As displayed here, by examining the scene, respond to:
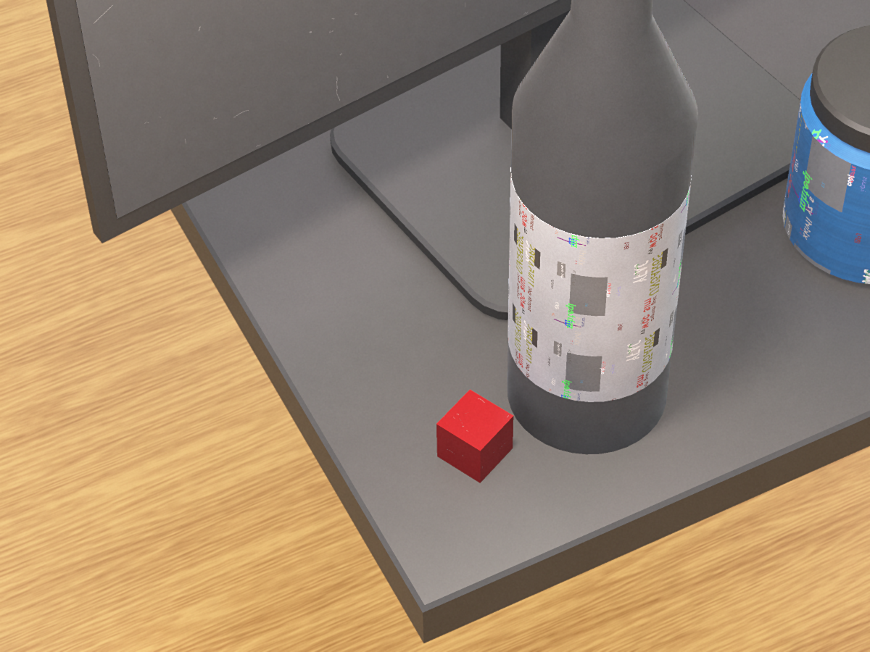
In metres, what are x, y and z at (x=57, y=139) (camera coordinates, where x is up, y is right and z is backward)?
(0.188, -0.379, -2.171)

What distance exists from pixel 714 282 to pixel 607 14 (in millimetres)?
274

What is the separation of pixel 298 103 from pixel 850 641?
978mm

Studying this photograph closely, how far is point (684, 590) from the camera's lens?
1819 millimetres

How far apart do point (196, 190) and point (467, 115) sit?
8.30 inches

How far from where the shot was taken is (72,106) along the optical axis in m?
0.892

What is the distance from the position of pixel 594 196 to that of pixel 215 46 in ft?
0.579

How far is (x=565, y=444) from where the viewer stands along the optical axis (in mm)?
1000

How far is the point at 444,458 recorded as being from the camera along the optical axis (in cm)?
100.0

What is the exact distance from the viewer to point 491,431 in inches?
38.63

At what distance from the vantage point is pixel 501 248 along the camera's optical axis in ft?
3.518

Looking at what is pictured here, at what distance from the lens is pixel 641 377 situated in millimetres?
969

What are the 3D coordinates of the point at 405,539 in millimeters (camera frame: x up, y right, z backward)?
(-96, -13, -974)

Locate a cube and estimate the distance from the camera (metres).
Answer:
(475,435), 0.980 metres

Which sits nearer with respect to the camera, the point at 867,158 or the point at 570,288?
the point at 570,288

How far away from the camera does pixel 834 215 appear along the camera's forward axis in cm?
103.4

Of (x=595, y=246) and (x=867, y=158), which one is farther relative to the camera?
(x=867, y=158)

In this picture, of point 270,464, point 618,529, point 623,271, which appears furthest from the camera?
point 270,464
